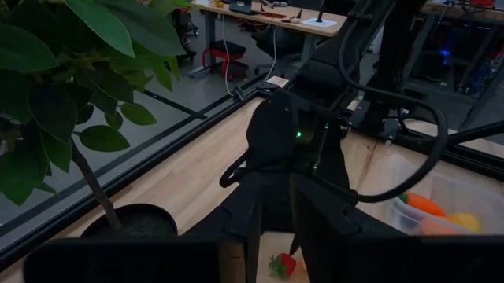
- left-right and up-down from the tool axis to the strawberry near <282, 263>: 0.03 meters to the right / 0.26 meters down
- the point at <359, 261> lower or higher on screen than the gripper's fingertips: lower
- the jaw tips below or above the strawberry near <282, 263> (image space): above
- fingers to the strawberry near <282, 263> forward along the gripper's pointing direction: 0.21 meters
